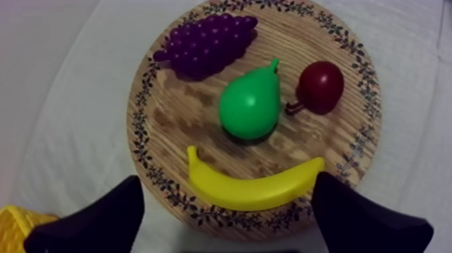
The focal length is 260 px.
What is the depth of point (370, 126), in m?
0.265
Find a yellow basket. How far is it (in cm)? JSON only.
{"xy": [19, 220], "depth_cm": 24.7}
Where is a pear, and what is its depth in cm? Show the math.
Position in the image: (248, 110)
Edges: (249, 72), (249, 139)
Size in the image = 139 - 72 = 67 px
Physical size: about 7.0 cm
Distance from the camera = focal length * physical size / size in the image = 260 * 7.0 / 67 = 27.2 cm
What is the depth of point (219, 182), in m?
0.267
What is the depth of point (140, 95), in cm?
35.2
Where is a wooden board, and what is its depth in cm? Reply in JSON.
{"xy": [305, 37], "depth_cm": 31.4}
